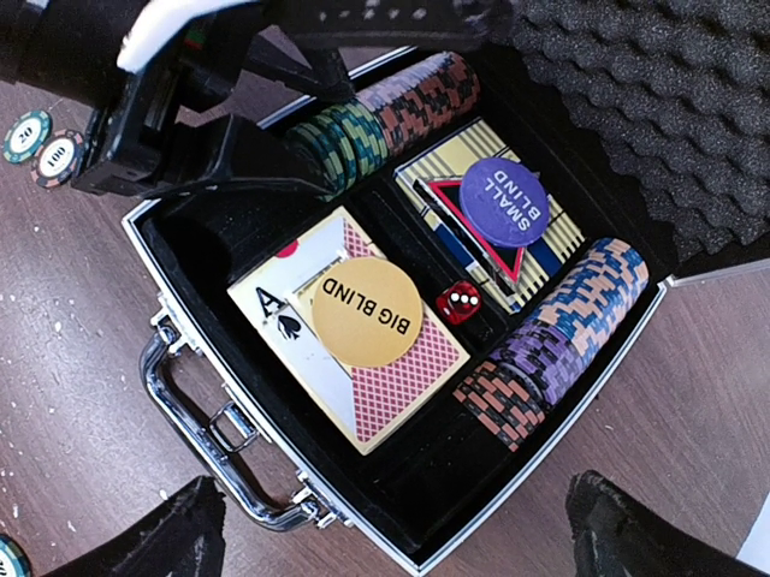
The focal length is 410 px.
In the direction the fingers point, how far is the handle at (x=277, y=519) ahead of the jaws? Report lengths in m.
0.037 metres.
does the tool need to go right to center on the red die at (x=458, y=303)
Yep.
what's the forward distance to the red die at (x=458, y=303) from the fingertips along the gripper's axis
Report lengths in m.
0.107 metres.
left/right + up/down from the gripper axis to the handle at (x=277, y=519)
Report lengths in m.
Left 0.051 metres, down 0.068 metres.
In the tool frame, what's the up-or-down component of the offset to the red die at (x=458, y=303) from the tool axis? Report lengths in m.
Up 0.004 metres.
